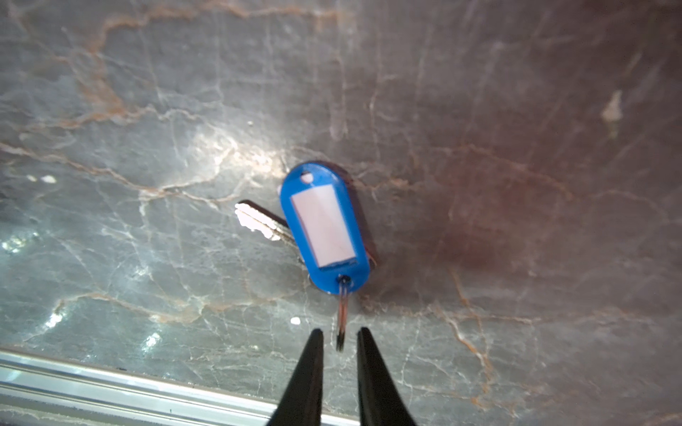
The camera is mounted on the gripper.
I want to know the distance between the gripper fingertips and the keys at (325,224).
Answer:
Looks like 1.9 inches.
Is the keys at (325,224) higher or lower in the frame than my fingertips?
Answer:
The keys at (325,224) is higher in the frame.
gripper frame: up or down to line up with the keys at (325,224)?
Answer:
You'd move up.
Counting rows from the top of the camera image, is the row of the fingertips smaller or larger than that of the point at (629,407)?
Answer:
The row number is smaller for the fingertips.
